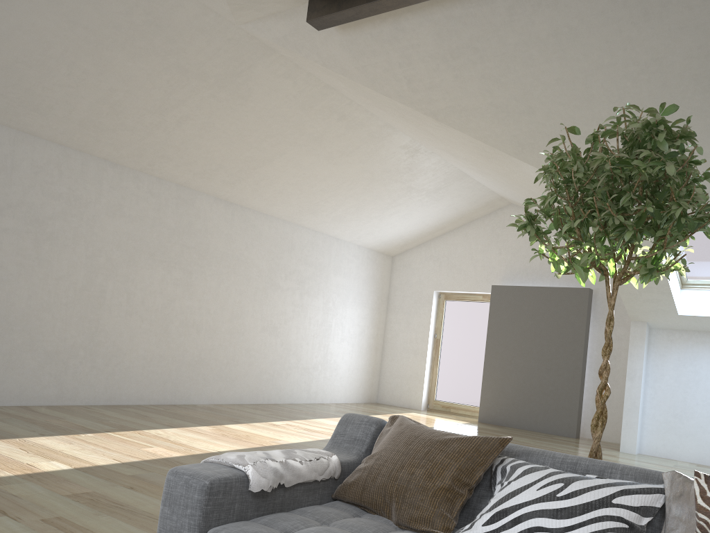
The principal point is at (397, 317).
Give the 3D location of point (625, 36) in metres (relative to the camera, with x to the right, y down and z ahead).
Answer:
(1.61, -1.98, 4.35)

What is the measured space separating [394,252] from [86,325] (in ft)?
19.4

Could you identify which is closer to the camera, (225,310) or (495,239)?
(225,310)

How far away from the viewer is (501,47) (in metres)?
4.77

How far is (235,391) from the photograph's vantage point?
8.70m

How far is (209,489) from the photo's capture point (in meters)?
1.79

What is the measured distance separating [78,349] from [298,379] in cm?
358

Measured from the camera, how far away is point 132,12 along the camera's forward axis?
16.7 ft

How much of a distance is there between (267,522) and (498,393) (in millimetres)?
8237

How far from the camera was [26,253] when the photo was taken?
6.31 metres

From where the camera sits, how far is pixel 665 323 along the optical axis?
790 centimetres

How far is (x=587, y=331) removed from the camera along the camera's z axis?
925 cm

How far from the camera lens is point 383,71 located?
540 centimetres

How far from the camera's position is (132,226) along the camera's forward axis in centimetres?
726

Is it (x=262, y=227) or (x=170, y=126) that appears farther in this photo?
(x=262, y=227)

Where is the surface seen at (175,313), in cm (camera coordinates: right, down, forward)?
(-282, -5, 782)

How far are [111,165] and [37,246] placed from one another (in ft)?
4.15

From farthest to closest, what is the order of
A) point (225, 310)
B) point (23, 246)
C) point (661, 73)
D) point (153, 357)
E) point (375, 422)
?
point (225, 310)
point (153, 357)
point (23, 246)
point (661, 73)
point (375, 422)

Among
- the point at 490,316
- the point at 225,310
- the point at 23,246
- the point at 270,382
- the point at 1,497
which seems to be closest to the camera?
the point at 1,497

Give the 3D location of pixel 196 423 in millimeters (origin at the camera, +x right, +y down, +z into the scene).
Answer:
(-2109, 1112, 6457)

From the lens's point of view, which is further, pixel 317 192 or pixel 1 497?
pixel 317 192

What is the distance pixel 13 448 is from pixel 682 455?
7.22 meters

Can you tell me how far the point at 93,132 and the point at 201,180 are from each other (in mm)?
1510
